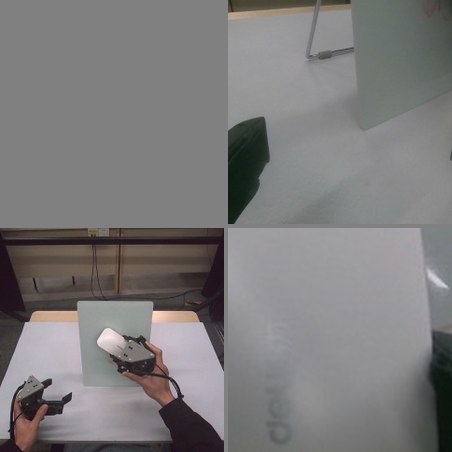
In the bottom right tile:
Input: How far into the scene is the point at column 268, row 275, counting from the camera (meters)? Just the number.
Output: 0.09
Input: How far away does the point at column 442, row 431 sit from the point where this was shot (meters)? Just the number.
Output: 0.09
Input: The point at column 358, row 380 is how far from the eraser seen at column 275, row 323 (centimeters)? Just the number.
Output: 2
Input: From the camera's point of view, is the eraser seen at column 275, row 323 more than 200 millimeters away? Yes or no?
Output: no
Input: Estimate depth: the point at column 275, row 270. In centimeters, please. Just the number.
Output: 9
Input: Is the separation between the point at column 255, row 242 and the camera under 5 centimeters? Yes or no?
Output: no
